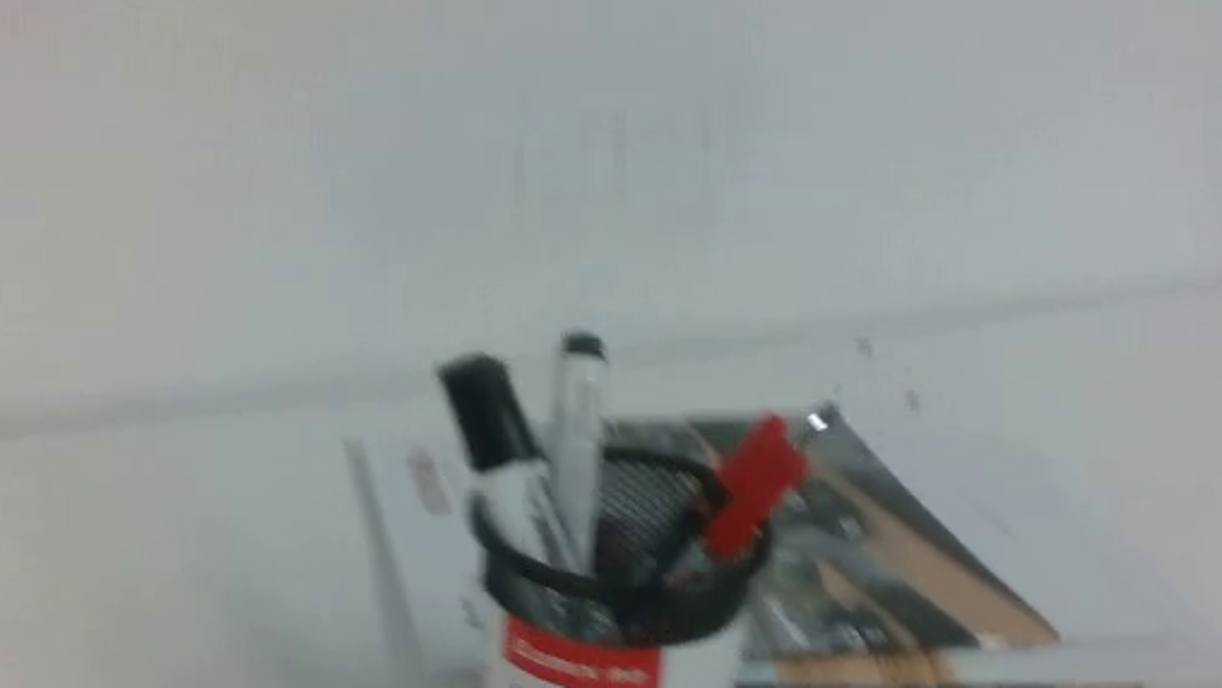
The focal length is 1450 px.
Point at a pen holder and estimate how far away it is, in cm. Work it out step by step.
Pixel: (607, 669)
Opposite edges: (487, 656), (739, 656)
Span in pixels = 739 - 487 = 252 px
Real span ≈ 7.8 cm
Depth = focal length * real span / span in pixels = 1450 * 7.8 / 252 = 44.9 cm
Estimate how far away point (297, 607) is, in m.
0.603
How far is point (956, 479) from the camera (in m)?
0.714
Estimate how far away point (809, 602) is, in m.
0.606
